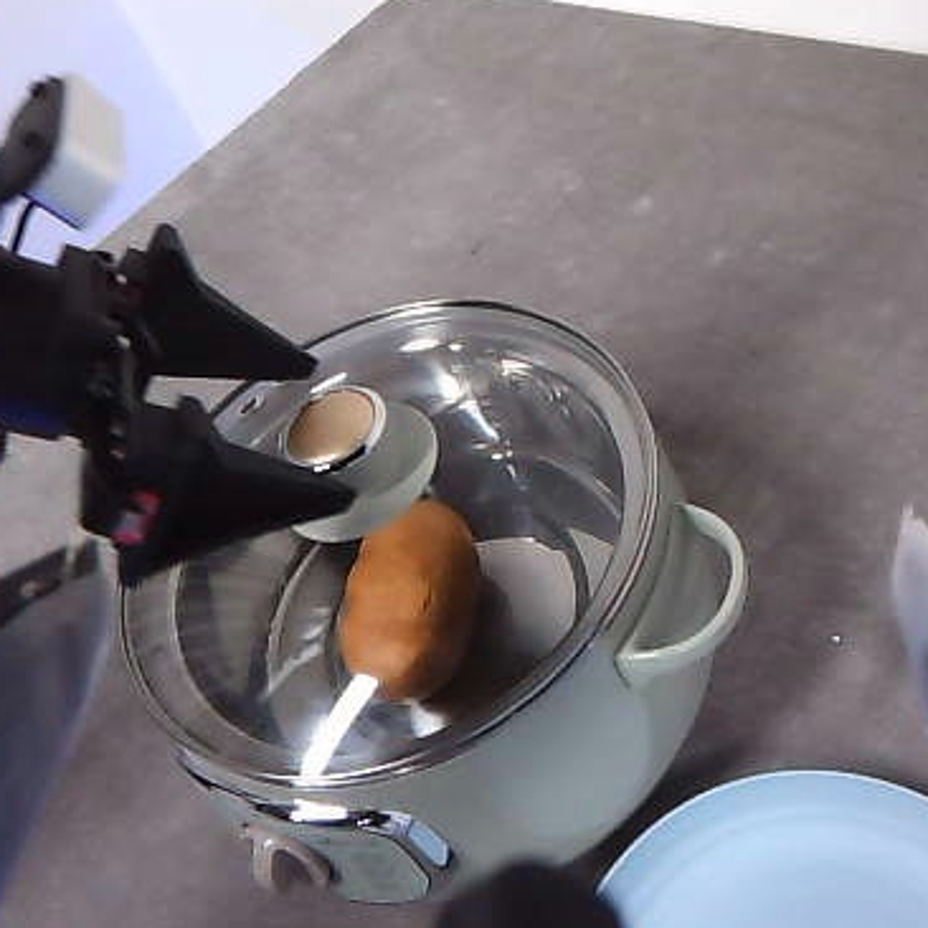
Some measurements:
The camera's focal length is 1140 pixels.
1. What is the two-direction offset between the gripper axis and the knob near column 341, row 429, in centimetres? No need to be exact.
Left: 7 cm, down: 12 cm.
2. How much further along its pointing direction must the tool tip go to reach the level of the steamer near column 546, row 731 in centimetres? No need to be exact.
23 cm.
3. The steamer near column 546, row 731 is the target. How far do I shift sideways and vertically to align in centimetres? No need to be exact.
Right: 1 cm, down: 21 cm.
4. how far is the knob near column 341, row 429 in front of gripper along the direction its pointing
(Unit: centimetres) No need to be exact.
30 cm.
